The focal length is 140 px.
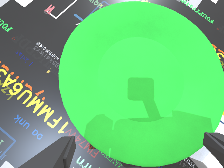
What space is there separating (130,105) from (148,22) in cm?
12.8

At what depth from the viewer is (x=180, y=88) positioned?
0.204 meters

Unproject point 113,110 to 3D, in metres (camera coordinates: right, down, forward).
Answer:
(0.001, 0.035, 0.185)

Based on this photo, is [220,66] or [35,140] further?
[220,66]

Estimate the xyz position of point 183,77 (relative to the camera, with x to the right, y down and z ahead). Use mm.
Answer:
(106, -10, 210)

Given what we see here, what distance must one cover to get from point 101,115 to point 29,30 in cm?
16.0

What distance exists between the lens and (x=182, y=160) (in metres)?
0.184

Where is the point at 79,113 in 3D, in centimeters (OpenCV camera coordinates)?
(-3.8, 3.4, 16.5)

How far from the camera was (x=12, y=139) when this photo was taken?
0.168m

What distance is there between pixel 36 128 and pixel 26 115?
2.1 centimetres

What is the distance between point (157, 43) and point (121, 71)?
0.251 feet

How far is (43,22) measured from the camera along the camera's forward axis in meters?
0.210

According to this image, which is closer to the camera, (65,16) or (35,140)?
(35,140)

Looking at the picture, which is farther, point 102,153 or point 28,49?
point 28,49

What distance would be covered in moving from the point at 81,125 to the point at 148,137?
0.273 ft

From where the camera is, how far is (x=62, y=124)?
178 millimetres

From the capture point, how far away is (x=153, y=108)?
0.631ft

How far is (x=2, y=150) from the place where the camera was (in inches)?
6.45

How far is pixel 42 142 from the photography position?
170 millimetres

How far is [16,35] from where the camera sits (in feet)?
0.657

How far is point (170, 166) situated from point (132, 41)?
0.179 meters
